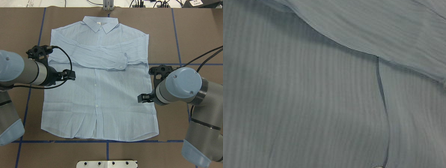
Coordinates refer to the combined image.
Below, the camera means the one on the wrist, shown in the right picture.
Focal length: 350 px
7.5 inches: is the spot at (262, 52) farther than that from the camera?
yes
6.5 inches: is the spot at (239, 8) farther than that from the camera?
yes
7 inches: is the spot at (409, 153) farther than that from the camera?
yes
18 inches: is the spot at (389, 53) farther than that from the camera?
no
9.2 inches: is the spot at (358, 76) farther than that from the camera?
yes
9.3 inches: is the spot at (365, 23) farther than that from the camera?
yes
